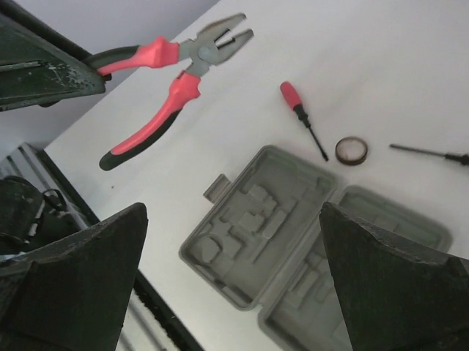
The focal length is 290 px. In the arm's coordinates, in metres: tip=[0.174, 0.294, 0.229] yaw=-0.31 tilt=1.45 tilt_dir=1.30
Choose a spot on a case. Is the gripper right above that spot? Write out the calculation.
Case: pixel (256, 248)
Spot straight below the gripper: (287, 281)
Gap right in the image ≈ -0.036 m
Gap up in the image ≈ 0.045 m
Image right, in the arm's axes = (cos(yaw), sin(yaw)) = (cos(-0.31), sin(-0.31)) = (0.952, -0.305)
Image up, in the arm's axes = (-sin(yaw), cos(yaw)) = (0.305, 0.952)
Move = gap right × image right + gap up × image up = -0.036 × (0.952, -0.305) + 0.045 × (0.305, 0.952) = (-0.021, 0.054) m
Target = tip + move = (0.174, 0.294) + (-0.021, 0.054) = (0.153, 0.348) m
Length of the move = √((-0.021)² + 0.054²) = 0.058 m
Lined up (within 0.02 m)? 0.058 ≥ 0.02, so no
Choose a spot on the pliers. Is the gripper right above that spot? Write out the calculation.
Pliers: pixel (202, 50)
Spot straight below the gripper: (287, 281)
Gap right in the image ≈ -0.017 m
Gap up in the image ≈ 0.115 m
Image right, in the arm's axes = (cos(yaw), sin(yaw)) = (cos(-0.31), sin(-0.31)) = (0.952, -0.305)
Image up, in the arm's axes = (-sin(yaw), cos(yaw)) = (0.305, 0.952)
Move = gap right × image right + gap up × image up = -0.017 × (0.952, -0.305) + 0.115 × (0.305, 0.952) = (0.019, 0.115) m
Target = tip + move = (0.174, 0.294) + (0.019, 0.115) = (0.193, 0.409) m
Length of the move = √(0.019² + 0.115²) = 0.117 m
Lined up (within 0.02 m)? 0.117 ≥ 0.02, so no
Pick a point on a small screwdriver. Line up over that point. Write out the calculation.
Small screwdriver: pixel (290, 95)
Spot straight below the gripper: (287, 281)
Gap right in the image ≈ 0.033 m
Gap up in the image ≈ 0.288 m
Image right, in the arm's axes = (cos(yaw), sin(yaw)) = (cos(-0.31), sin(-0.31)) = (0.952, -0.305)
Image up, in the arm's axes = (-sin(yaw), cos(yaw)) = (0.305, 0.952)
Move = gap right × image right + gap up × image up = 0.033 × (0.952, -0.305) + 0.288 × (0.305, 0.952) = (0.119, 0.264) m
Target = tip + move = (0.174, 0.294) + (0.119, 0.264) = (0.293, 0.558) m
Length of the move = √(0.119² + 0.264²) = 0.290 m
Already lined up (within 0.02 m)? 0.290 ≥ 0.02, so no
